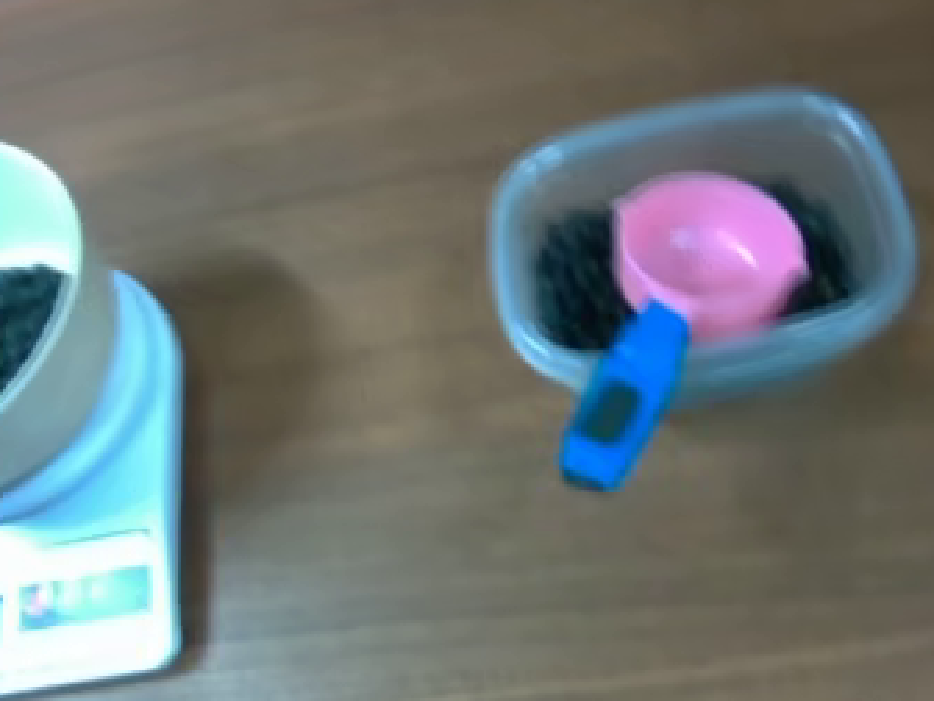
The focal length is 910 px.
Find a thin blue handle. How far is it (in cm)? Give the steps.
Position in the image: (626, 399)
Edges: (589, 381), (659, 416)
Size in the image = √((659 − 589)² + (416 − 381)²) = 78 px
Physical size ≈ 2.7 cm
Depth = focal length × physical size / size in the image = 910 × 2.7 / 78 = 31.5 cm
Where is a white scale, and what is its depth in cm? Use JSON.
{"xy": [20, 579], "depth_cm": 40.7}
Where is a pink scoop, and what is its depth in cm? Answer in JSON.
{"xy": [713, 254], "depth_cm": 38.3}
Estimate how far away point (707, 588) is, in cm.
37.6
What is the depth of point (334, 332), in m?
0.453
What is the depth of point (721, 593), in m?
0.374
